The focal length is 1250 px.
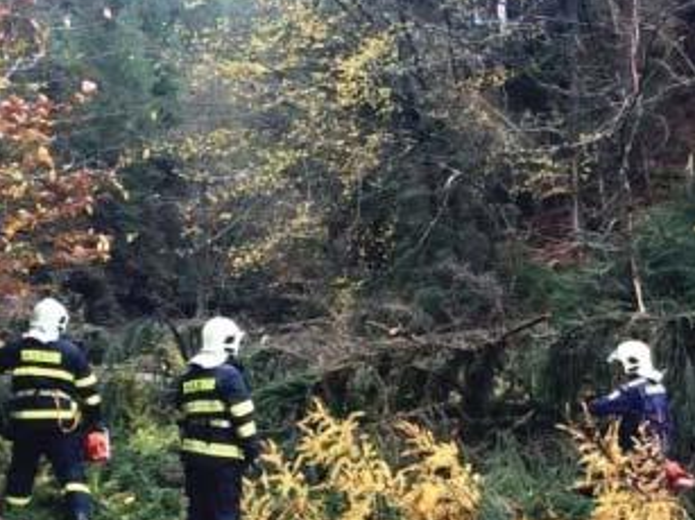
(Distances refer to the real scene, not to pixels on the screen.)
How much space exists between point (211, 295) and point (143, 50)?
6.25m

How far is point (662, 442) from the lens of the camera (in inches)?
421

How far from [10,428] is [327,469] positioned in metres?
2.90

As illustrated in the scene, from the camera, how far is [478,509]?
428 inches

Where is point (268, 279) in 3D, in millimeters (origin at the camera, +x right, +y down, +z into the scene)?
(-1449, 382, 23695)

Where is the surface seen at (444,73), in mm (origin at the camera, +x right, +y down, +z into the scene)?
(1559, -2919, 20144)

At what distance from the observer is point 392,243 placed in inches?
804

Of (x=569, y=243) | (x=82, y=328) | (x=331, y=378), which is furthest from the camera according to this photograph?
(x=569, y=243)

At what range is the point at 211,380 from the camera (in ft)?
29.8

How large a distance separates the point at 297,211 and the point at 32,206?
8.81 meters

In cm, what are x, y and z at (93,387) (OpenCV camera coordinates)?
(-215, 111, 1093)

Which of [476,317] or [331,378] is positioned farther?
[476,317]

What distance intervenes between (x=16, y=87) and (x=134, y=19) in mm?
14015

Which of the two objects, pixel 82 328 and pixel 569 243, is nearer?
pixel 82 328

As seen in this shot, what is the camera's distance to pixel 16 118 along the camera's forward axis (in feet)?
30.8

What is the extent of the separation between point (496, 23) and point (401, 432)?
440 inches

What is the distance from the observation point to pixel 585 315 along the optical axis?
40.7 feet

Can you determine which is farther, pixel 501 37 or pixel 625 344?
pixel 501 37

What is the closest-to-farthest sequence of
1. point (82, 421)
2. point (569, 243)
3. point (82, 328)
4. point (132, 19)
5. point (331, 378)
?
point (82, 421)
point (331, 378)
point (82, 328)
point (569, 243)
point (132, 19)

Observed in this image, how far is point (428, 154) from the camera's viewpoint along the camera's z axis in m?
19.7

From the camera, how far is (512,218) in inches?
796

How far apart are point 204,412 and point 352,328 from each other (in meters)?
7.32

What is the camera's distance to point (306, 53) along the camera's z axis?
2145 centimetres
